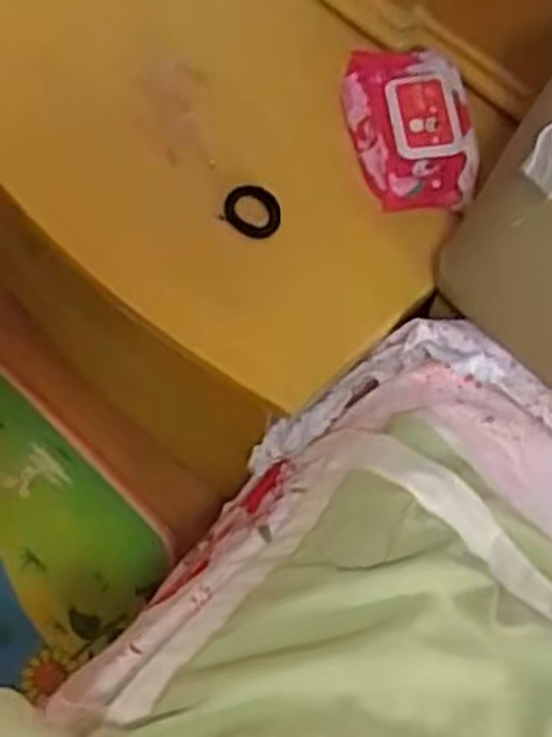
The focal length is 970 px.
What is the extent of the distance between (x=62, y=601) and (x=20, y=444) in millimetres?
215

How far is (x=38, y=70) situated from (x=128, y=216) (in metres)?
0.173

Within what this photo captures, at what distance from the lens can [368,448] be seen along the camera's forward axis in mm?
788

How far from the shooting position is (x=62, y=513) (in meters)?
1.220

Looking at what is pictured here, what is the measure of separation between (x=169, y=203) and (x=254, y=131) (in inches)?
4.20

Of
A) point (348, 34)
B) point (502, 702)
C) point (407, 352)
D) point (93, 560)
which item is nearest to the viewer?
point (502, 702)

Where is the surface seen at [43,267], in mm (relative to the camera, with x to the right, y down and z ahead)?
(-310, -133, 1307)

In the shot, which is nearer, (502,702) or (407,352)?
(502,702)

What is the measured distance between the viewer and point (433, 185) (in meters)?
0.919

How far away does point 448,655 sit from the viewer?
2.229ft

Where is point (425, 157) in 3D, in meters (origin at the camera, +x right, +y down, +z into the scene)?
(0.138, -0.193, 0.928)

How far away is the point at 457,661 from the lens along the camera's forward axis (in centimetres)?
68.0

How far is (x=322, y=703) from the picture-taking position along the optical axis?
0.653m

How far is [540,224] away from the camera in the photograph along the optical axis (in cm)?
73.9

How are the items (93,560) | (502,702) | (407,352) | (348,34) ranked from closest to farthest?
1. (502,702)
2. (407,352)
3. (348,34)
4. (93,560)

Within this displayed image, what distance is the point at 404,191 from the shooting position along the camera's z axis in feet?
3.017

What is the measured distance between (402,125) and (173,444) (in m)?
0.552

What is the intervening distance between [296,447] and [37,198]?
1.124 ft

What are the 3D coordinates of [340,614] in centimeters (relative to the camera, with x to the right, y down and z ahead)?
(4.7, 17.8, 69.0)

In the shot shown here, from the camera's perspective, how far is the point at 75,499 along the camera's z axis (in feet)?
4.033

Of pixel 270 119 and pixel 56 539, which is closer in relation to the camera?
pixel 270 119

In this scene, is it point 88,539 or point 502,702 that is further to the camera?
point 88,539

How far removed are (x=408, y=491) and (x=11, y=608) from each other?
635 mm
